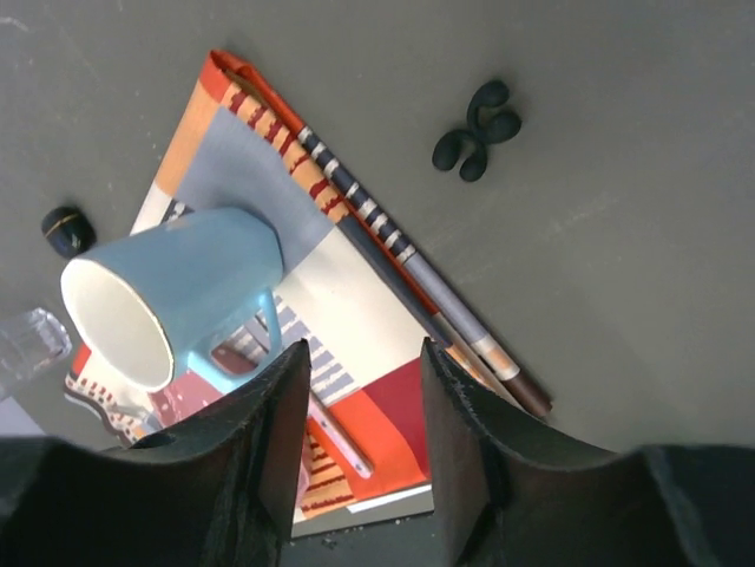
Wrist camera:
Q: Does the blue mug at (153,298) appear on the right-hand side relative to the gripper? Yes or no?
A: no
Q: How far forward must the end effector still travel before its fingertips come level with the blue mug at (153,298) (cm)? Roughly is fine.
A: approximately 6 centimetres
